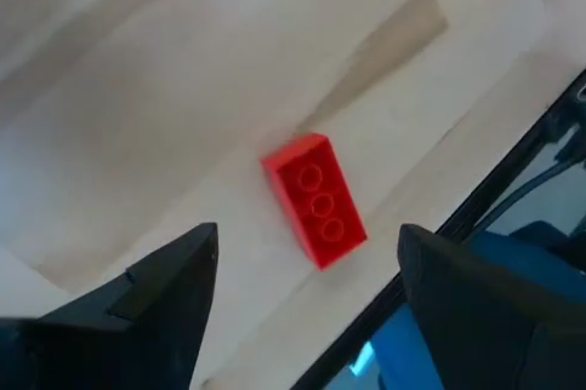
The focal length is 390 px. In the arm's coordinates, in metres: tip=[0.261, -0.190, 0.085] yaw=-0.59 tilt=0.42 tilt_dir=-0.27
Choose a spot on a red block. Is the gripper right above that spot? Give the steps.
Red block: at (302, 166)
Spot straight below the gripper: (220, 171)
Gap right in the image ≈ 0.035 m
Gap up in the image ≈ 0.004 m
Image right, in the arm's axes = (cos(yaw), sin(yaw)) = (cos(-0.59), sin(-0.59)) = (0.831, -0.556)
Image up, in the arm's axes = (-sin(yaw), cos(yaw)) = (0.556, 0.831)
Move = gap right × image right + gap up × image up = 0.035 × (0.831, -0.556) + 0.004 × (0.556, 0.831) = (0.031, -0.016) m
Goal = tip + move = (0.261, -0.190) + (0.031, -0.016) = (0.292, -0.206) m
Distance to move = √(0.031² + (-0.016)²) = 0.035 m
Lined up (within 0.02 m)? 0.035 ≥ 0.02, so no
